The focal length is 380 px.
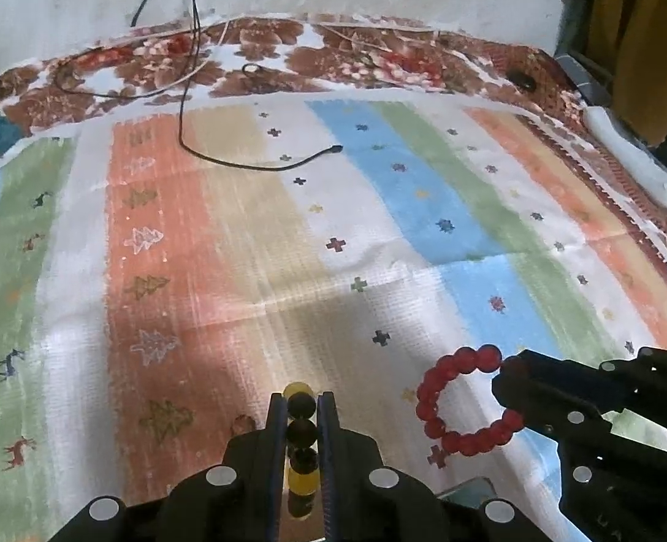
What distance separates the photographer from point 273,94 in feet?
1.999

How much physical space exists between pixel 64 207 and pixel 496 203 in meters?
0.570

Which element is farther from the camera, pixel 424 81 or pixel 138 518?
pixel 424 81

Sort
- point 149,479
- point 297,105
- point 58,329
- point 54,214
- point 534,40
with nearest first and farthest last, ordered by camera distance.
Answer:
point 149,479 < point 58,329 < point 54,214 < point 297,105 < point 534,40

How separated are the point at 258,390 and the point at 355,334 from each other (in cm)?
9.8

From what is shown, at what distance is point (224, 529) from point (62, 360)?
0.917ft

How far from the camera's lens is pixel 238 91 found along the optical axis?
603mm

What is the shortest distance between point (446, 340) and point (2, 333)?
1.391ft

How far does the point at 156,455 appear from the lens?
0.222 metres

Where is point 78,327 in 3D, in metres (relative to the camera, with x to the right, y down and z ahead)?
(-0.222, 0.044, 0.272)

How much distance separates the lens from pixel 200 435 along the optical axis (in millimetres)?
241

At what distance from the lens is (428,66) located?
0.800m

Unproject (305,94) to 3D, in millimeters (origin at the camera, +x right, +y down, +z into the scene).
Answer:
(-44, -318, 624)

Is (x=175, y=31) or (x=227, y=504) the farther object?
(x=175, y=31)

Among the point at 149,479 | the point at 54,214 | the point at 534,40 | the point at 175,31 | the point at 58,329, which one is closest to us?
the point at 149,479

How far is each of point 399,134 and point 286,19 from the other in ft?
1.556

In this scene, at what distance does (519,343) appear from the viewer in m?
0.347

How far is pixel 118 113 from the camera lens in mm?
515

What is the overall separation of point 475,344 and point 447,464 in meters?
0.120

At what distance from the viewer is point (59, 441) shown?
0.683 ft

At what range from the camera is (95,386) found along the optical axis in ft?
0.802

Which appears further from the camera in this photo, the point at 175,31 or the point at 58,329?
the point at 175,31

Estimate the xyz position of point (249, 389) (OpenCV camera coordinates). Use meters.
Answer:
(-0.064, 0.090, 0.275)
